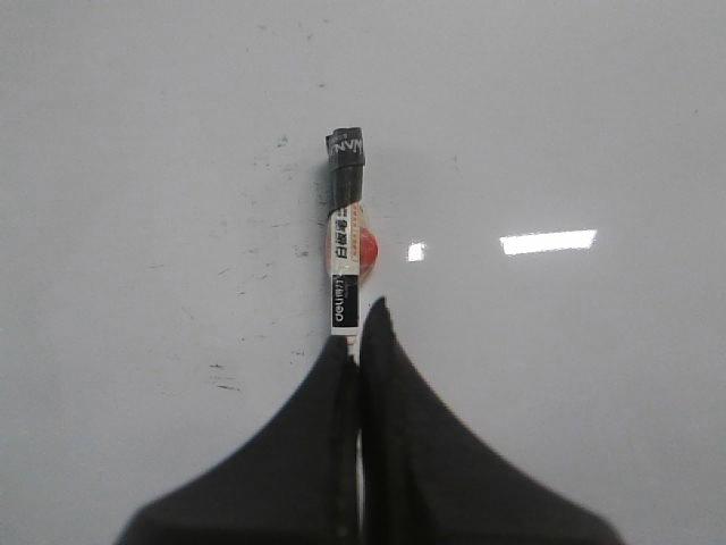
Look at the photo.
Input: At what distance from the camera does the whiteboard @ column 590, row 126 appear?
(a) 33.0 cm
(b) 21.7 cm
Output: (a)
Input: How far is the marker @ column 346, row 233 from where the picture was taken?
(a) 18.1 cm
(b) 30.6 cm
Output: (b)
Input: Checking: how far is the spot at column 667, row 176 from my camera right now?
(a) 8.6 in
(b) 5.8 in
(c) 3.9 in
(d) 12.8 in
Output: (d)
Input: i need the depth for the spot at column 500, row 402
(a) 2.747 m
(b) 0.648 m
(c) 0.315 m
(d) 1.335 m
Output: (c)
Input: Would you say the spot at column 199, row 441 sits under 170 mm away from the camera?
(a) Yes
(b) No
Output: (b)
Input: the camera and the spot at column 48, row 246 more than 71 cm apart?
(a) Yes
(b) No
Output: (b)
